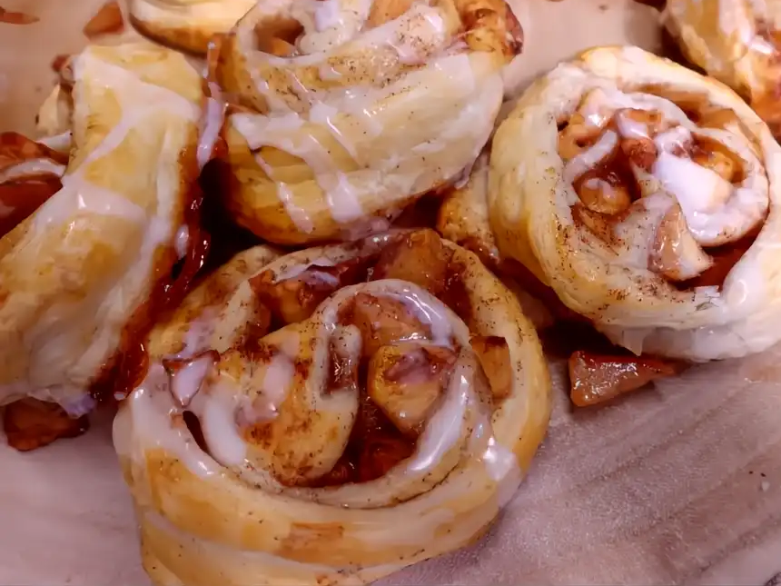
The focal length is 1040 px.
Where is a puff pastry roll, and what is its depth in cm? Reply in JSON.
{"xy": [647, 208], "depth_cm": 20.3}
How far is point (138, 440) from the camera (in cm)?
18.7
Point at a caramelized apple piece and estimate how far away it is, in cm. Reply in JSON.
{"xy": [611, 375], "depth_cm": 21.5}
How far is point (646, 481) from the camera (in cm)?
21.2
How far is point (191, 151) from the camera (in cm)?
20.3
